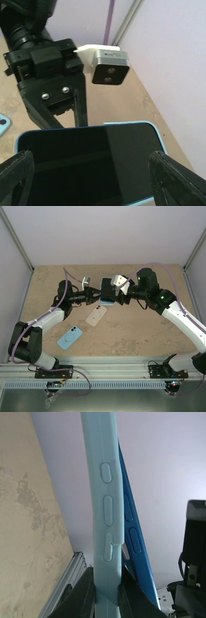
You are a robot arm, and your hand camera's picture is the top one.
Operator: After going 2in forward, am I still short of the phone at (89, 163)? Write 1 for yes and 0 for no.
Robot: 0
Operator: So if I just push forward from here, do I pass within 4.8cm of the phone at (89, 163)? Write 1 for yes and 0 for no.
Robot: 1
